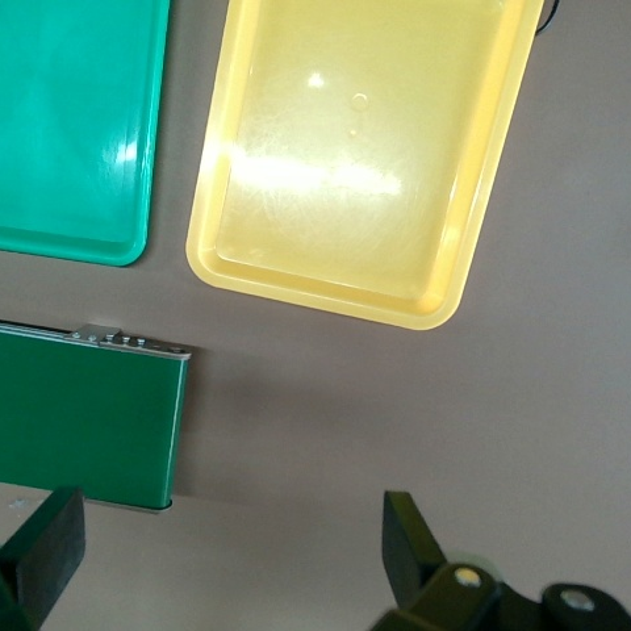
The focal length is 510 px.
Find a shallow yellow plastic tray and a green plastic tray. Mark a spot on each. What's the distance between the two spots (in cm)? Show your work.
Shallow yellow plastic tray: pixel (360, 112), depth: about 47.8 cm
Green plastic tray: pixel (26, 99), depth: about 48.8 cm
Gap across the image: about 32.1 cm
Depth gap = 48.8 - 47.8 = 1.0 cm
Total distance = sqrt(gap across the image^2 + depth gap^2) = sqrt(32.1^2 + 1.0^2) = 32.1 cm
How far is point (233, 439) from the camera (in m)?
0.54
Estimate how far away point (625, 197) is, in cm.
48.3
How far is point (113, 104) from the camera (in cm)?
48.5
